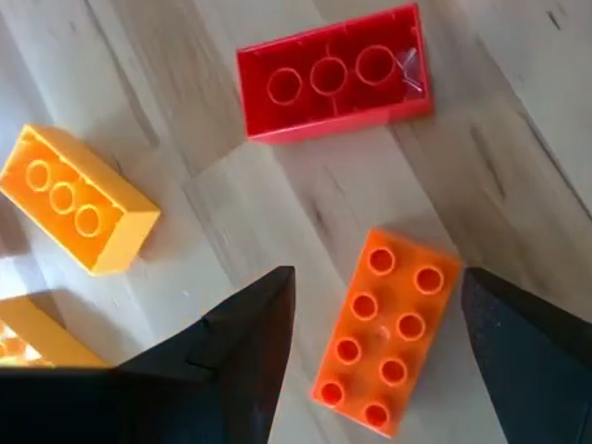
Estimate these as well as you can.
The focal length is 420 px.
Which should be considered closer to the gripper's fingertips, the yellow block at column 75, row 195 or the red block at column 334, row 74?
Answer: red block
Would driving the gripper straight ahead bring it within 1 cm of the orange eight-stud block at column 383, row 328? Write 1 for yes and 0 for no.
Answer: 0
